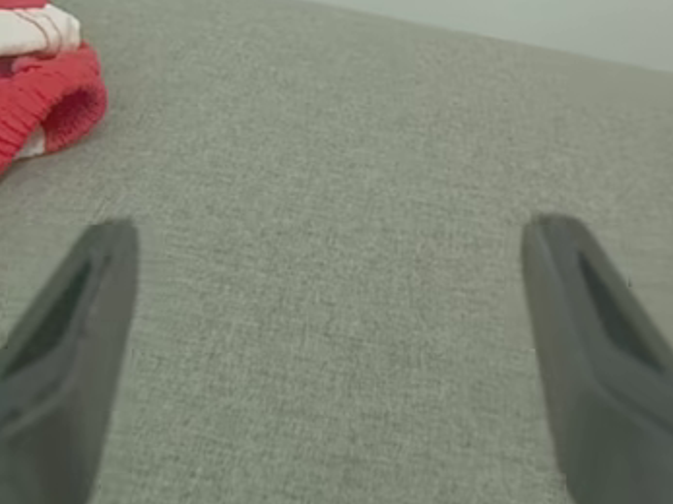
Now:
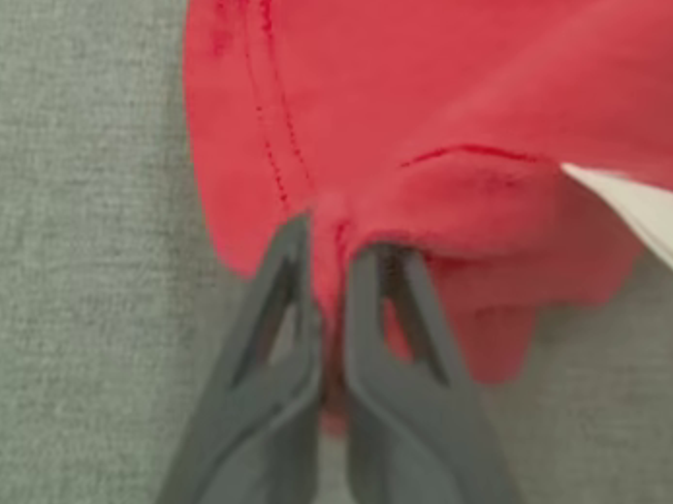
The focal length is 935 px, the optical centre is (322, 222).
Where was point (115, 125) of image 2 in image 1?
out of view
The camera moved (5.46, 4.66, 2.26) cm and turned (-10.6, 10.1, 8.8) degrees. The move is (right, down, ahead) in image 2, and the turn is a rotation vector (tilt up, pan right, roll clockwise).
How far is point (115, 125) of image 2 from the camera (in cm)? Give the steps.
In image 1: out of view, so can't triangulate
Estimated depth ≈ 19.9 cm
